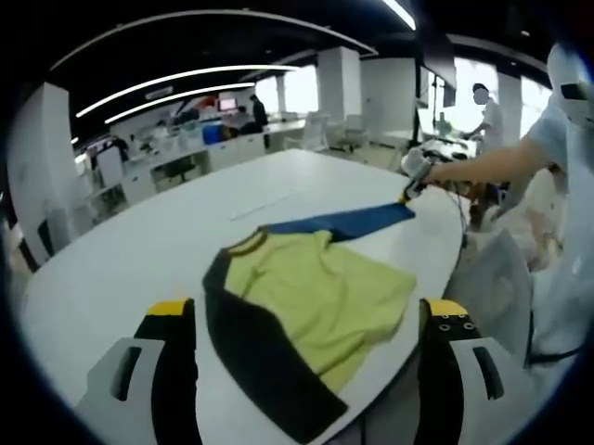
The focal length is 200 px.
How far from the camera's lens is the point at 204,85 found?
521.9 cm

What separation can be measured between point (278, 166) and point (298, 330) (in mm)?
901

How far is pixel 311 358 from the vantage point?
0.776 feet

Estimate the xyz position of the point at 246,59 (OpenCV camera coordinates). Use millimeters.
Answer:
(-1709, -4610, 4180)

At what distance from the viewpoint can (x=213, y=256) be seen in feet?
1.465

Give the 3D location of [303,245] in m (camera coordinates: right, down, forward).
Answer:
(-0.005, 0.065, 0.464)

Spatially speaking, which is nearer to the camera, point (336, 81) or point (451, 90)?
point (451, 90)

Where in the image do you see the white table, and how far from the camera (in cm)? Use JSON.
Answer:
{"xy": [139, 250], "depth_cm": 45.9}

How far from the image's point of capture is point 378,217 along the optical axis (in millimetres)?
550

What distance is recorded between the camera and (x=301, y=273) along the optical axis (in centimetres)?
38.8

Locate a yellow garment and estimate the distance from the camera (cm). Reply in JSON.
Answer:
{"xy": [316, 292], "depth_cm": 34.6}

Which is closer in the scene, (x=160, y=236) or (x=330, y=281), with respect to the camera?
(x=330, y=281)

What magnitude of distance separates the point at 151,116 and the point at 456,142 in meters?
8.039

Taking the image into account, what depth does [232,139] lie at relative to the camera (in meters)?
2.259

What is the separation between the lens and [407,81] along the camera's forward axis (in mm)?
3382

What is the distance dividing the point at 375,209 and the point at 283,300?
399 millimetres

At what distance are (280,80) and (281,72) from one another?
0.297m

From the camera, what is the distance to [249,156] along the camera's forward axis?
249.0 centimetres
